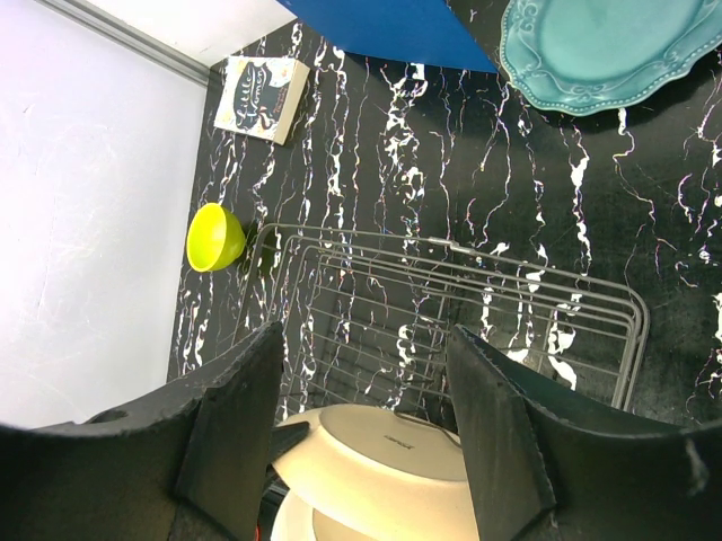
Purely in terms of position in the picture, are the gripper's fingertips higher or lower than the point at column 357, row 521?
Higher.
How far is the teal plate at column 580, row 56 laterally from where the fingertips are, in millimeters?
209 mm right.
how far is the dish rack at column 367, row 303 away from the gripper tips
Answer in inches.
Approx. 16 in.
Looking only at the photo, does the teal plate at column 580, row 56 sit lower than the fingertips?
No.
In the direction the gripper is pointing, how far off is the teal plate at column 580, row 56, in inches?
Approx. 14 in.
